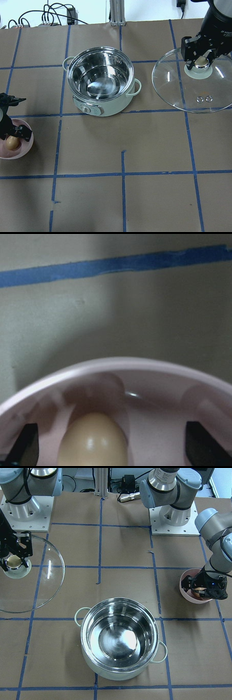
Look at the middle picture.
The arm's lateral step to align the jaws with the egg seen at <93, 440> is 1.1 centimeters to the left.
